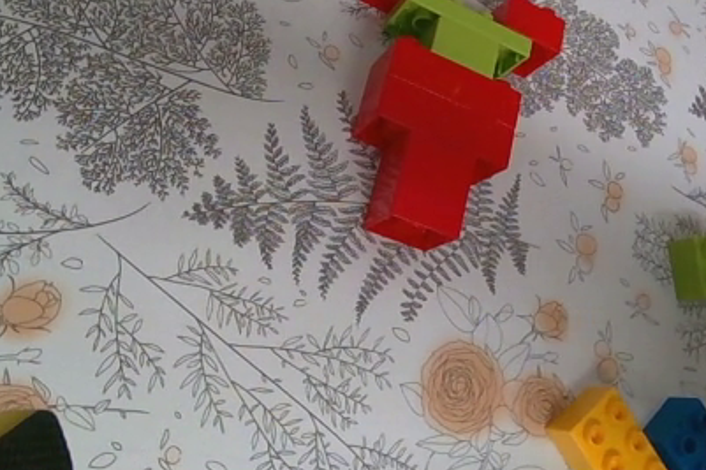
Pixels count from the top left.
Looking through the wrist camera, on which side of the gripper would you find the orange-yellow brick near (x=597, y=433): right or left?
right

For someone behind the camera facing the same way, is the blue brick near (x=683, y=432) on their right-hand side?
yes

Would the blue brick near (x=683, y=432) survive a crop that discards the left half of the image?
yes

